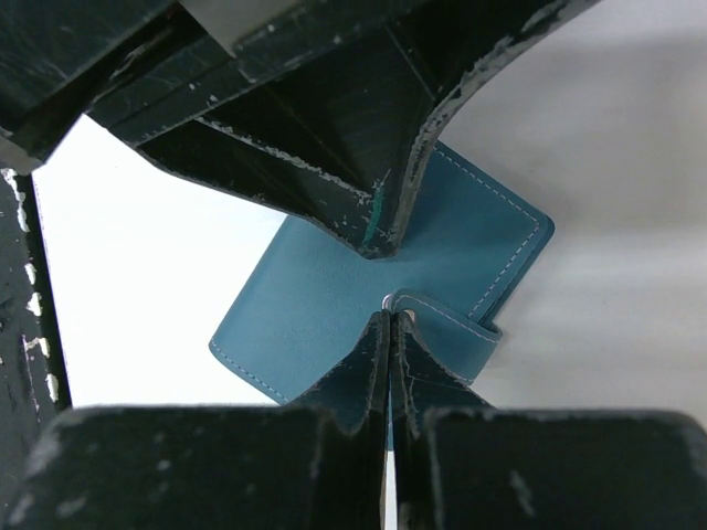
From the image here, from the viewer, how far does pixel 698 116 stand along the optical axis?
0.486 feet

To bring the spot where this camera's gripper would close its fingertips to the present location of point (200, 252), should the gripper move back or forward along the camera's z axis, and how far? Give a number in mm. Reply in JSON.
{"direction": "forward", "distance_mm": 35}

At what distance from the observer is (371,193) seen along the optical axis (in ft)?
0.382

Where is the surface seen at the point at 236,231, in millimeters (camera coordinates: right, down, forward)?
(-42, -12, 180)

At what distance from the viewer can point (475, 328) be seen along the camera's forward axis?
0.154m

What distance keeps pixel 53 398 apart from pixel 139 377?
3.8 centimetres

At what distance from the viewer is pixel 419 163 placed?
9.2 centimetres

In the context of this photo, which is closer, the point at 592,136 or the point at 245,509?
the point at 245,509

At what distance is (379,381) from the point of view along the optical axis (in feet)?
0.297

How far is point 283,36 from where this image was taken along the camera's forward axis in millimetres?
51

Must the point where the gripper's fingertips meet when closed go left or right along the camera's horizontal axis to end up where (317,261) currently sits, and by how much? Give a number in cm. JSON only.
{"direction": "left", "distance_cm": 2.3}

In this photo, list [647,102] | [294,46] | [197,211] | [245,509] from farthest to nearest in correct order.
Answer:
[197,211] → [647,102] → [294,46] → [245,509]

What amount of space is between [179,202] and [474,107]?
11.2 cm

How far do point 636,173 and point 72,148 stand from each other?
8.00 inches

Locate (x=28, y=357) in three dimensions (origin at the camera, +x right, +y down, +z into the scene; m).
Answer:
(-0.129, 0.037, 0.201)

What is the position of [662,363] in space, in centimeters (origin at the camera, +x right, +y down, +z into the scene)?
(11.0, 3.5, 16.1)

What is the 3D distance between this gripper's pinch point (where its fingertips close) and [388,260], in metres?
0.021

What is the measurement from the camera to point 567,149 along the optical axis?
15.7 centimetres

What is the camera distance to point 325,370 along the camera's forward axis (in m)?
0.164

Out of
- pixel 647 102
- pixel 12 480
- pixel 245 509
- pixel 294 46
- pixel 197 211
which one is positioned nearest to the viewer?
pixel 245 509

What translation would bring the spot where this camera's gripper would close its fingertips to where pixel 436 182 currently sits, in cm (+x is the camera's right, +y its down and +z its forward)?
(1.6, -4.4, 0.5)

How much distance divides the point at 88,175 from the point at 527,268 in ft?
0.539

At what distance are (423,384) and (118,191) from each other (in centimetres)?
14.9

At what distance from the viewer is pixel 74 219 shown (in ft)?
0.624

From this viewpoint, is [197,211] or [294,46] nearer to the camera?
[294,46]

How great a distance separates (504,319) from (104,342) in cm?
15.4
